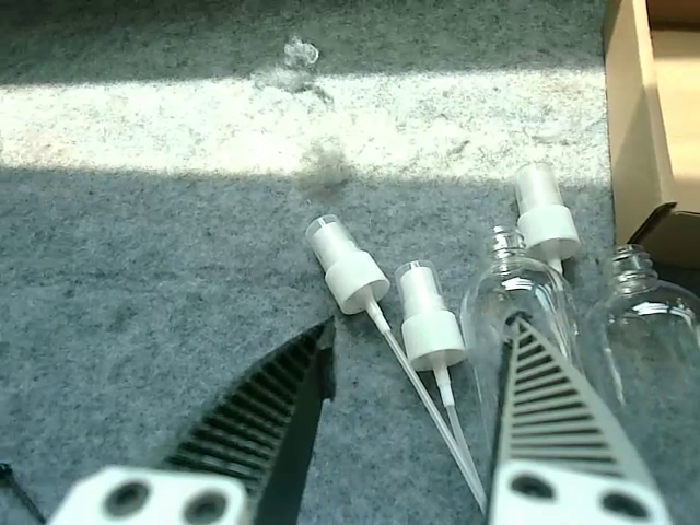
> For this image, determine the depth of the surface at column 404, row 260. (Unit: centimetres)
about 22 centimetres
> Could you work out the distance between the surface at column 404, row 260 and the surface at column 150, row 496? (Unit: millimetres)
about 159 millimetres
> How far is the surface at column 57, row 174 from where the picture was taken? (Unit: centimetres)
about 26 centimetres
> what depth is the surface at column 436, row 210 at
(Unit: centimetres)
about 23 centimetres
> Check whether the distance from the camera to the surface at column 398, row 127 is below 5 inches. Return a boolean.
false
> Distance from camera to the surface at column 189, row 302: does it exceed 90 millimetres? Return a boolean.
true
